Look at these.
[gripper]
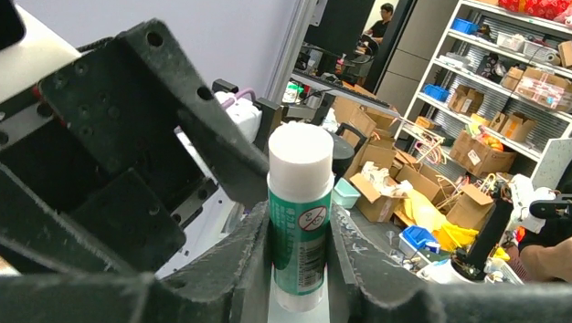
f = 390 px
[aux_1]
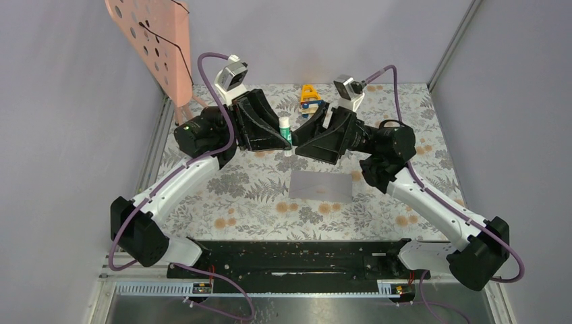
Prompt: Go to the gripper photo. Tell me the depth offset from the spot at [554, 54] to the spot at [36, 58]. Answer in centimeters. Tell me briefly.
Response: Something like -297.7 centimetres.

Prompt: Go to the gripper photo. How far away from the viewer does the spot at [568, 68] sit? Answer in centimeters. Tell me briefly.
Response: 306.3 centimetres, roughly.

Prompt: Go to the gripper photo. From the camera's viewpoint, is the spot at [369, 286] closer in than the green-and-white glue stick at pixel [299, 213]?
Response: Yes.

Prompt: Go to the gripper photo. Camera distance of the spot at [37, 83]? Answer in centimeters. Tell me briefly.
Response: That's 16.5 centimetres.

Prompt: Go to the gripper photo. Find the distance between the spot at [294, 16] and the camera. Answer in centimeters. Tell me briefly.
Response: Roughly 80.4 centimetres.

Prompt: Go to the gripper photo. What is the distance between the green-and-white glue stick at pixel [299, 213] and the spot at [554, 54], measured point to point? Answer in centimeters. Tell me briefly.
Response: It's about 387.8 centimetres.

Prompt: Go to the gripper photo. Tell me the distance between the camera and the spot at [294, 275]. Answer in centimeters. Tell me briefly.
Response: The depth is 13.4 centimetres.

